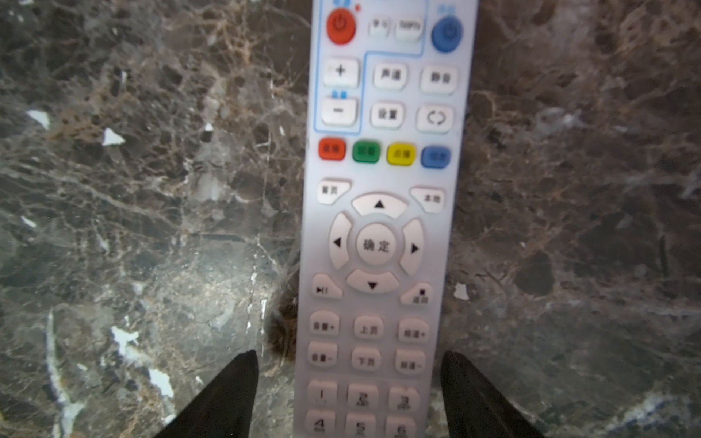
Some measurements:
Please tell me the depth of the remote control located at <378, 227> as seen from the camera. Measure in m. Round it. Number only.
0.08

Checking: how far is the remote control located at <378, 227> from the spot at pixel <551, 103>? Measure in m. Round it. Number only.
0.08

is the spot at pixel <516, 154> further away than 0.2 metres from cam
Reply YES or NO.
NO

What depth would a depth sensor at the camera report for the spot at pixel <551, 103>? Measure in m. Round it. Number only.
0.09

